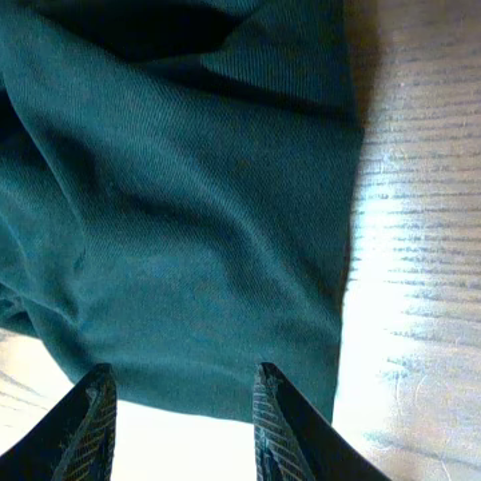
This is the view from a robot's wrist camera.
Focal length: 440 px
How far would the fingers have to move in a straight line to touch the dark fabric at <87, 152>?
approx. 9.8 centimeters
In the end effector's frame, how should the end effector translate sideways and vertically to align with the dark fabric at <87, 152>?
3.6 centimeters to the left, 3.4 centimeters up
